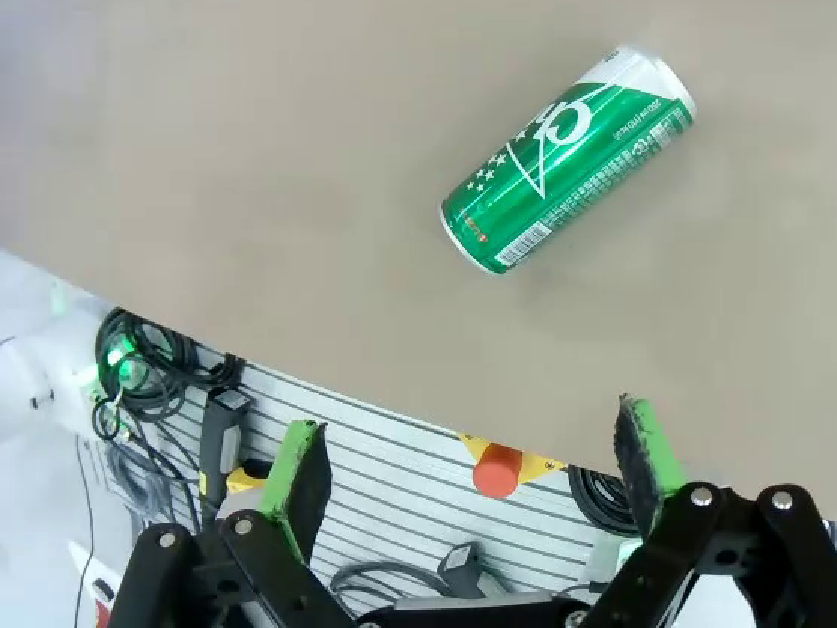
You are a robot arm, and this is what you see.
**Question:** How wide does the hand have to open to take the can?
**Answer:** approx. 52mm

